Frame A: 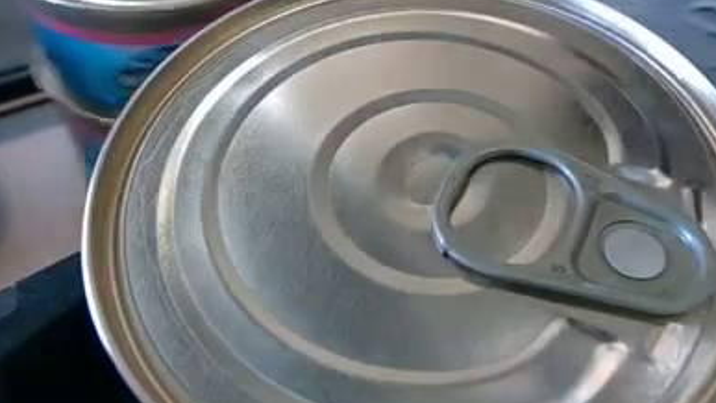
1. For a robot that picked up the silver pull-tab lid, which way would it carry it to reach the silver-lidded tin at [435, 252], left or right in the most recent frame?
left
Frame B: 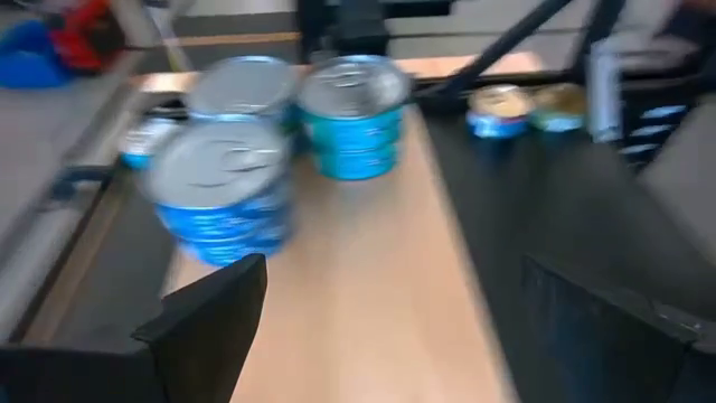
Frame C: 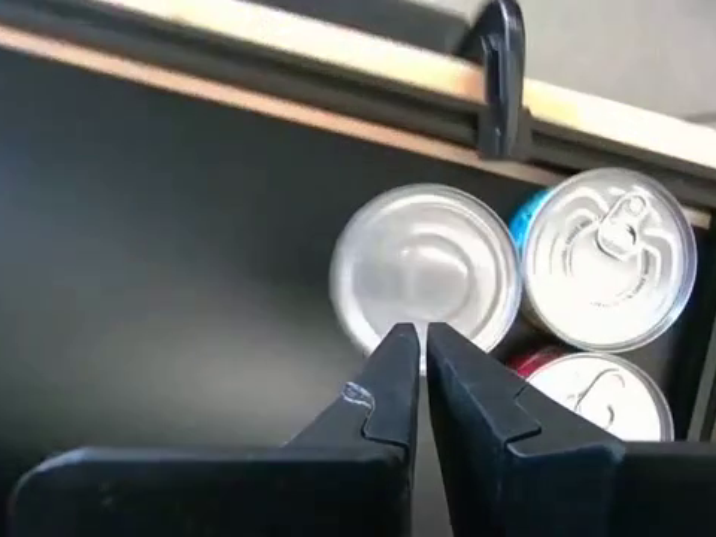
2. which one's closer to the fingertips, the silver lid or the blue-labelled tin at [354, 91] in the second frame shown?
silver lid
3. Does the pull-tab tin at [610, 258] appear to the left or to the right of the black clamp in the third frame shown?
right
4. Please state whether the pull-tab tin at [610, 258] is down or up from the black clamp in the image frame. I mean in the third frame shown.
down
